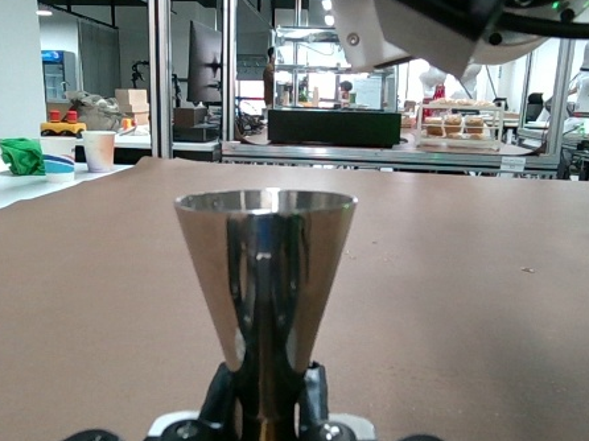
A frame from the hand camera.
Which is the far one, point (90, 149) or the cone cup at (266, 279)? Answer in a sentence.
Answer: Of point (90, 149) and the cone cup at (266, 279), the one with the larger depth is point (90, 149).
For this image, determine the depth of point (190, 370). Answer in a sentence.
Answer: Point (190, 370) has a depth from the camera of 312mm.
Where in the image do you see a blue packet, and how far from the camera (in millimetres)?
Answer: I don't see the blue packet anywhere in the frame.
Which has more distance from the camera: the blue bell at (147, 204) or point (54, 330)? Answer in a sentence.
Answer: I'd need a view that shows the blue bell, and this one doesn't.
